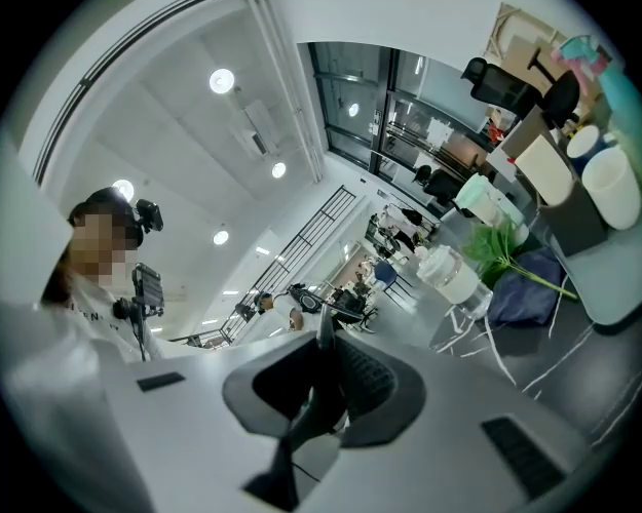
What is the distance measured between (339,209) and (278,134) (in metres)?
3.071

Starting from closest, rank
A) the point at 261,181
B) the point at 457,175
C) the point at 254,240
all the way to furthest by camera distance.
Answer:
the point at 457,175 → the point at 261,181 → the point at 254,240

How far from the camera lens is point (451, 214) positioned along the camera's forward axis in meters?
3.333

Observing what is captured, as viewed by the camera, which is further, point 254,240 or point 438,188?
point 254,240

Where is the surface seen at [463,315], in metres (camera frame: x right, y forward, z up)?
(0.340, 0.276, -0.144)

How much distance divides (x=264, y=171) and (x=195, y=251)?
130.61 inches

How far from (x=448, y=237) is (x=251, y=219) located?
18.783 ft

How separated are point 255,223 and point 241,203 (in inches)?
35.07

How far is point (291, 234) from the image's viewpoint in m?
5.321

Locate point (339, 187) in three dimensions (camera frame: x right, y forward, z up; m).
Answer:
(0.683, 5.474, 2.601)

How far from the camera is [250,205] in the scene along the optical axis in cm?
476.2

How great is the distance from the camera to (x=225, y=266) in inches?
204.19

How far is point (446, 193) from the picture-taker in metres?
1.425

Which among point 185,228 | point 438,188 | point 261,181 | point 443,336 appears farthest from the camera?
point 261,181

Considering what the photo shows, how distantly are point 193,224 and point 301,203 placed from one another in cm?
361.5

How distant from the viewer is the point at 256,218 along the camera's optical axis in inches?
203.76

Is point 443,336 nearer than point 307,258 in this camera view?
Yes

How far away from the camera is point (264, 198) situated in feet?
16.384

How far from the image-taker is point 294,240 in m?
5.272

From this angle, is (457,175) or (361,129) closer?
(457,175)

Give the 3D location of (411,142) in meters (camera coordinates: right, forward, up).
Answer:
(1.967, 2.619, 2.518)

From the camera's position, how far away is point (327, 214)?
5.237 metres

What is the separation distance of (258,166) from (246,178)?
501 millimetres
